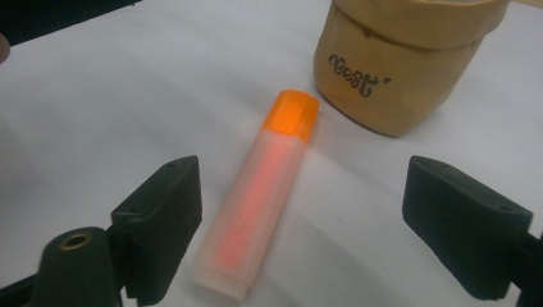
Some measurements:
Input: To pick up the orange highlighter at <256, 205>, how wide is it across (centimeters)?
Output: Looks like 2.6 centimeters.
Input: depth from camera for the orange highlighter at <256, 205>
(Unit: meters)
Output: Roughly 0.125 meters.
